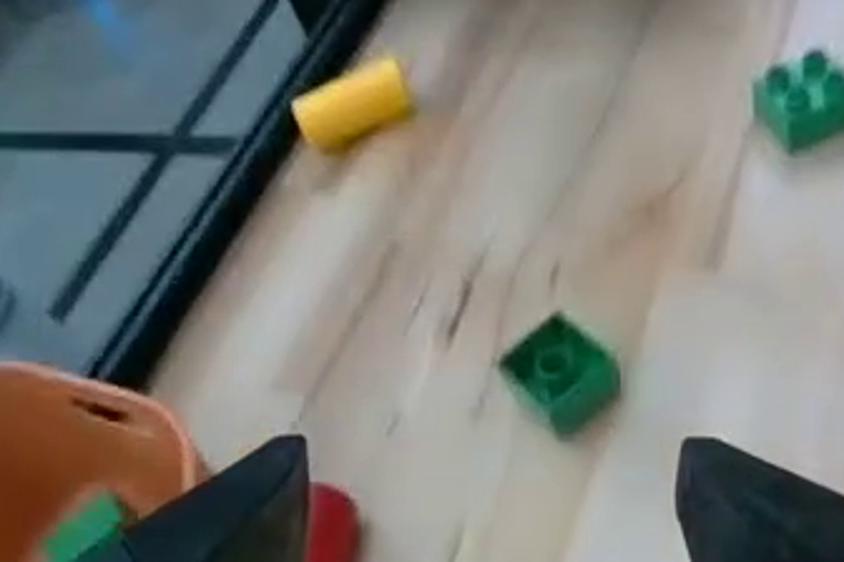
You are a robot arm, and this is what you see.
Assuming the lens faces south, is the small green plastic brick at (561, 370) east or west of the red block at (332, 510)?
Answer: West.
Which of the two gets the smaller horizontal pixel coordinate, the red block at (332, 510) or the small green plastic brick at (561, 370)?
Answer: The red block.
